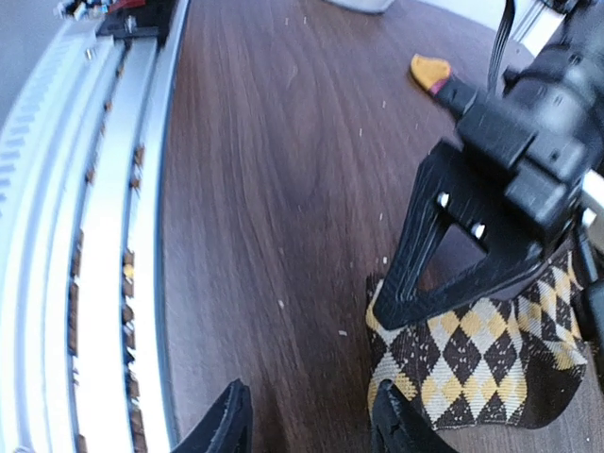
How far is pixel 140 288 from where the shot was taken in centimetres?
13.8

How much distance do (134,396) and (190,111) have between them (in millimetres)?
174

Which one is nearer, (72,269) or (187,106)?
(72,269)

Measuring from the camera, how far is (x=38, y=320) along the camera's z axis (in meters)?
0.113

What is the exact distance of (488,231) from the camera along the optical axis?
0.356 feet

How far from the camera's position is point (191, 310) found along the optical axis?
140 millimetres

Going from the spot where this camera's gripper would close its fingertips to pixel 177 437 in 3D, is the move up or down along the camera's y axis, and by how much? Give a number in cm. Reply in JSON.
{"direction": "down", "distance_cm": 3.9}

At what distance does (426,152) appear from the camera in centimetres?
23.4

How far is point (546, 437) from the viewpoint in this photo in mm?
143

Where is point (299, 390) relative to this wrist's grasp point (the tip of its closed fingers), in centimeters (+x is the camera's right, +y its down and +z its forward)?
(-0.5, 2.2, 4.3)

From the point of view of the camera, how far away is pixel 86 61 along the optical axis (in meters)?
0.195

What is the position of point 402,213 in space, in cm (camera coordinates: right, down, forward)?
(6.1, -0.7, 19.8)

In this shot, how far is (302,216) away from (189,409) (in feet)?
0.380

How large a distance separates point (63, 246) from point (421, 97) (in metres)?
0.302

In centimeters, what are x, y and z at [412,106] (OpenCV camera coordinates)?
(9.4, -10.5, 26.0)

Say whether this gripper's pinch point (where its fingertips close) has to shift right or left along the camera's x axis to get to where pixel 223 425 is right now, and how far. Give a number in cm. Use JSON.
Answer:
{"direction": "left", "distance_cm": 2.2}

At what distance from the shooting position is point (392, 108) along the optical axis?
25.0cm

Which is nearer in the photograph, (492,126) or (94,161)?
(492,126)

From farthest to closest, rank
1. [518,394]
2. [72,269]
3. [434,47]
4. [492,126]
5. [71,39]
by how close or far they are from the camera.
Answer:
[434,47], [71,39], [518,394], [72,269], [492,126]

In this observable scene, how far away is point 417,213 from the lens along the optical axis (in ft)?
0.442

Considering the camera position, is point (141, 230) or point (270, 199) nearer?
point (141, 230)

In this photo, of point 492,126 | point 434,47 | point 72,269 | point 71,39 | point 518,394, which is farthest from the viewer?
point 434,47

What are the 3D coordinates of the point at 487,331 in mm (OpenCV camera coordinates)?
(111, 66, 167)

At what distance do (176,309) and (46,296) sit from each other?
71 millimetres

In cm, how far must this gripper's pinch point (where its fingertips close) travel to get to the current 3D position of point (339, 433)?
5.8

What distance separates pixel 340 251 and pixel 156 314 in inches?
3.98

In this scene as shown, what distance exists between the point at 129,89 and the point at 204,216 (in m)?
0.123
